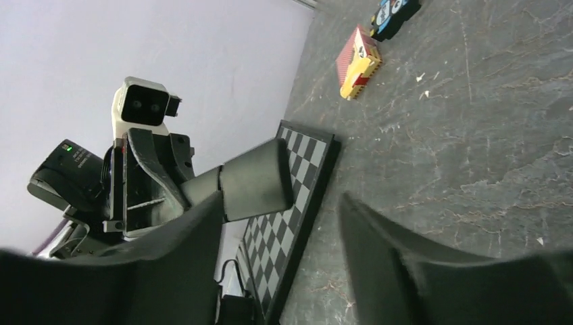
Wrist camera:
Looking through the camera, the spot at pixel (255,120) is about 82.8 centimetres away.
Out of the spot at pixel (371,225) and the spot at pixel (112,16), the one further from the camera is the spot at pixel (112,16).
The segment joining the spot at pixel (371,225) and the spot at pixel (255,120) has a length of 75.3 centimetres.
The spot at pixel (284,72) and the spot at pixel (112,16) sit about 45.5 centimetres from each other.
